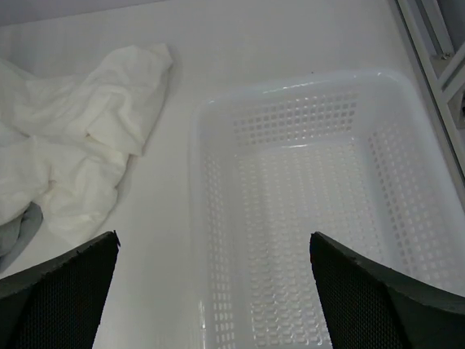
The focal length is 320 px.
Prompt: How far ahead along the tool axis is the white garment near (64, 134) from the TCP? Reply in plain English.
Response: About 12.4 inches, forward only.

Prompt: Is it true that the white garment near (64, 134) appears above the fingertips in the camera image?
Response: Yes.

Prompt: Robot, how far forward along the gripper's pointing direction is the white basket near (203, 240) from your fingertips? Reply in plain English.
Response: Still 4.0 inches.

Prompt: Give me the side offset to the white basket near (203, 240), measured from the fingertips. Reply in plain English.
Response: I'd say 0.5 inches left.

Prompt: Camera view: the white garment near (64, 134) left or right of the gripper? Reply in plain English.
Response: The answer is left.

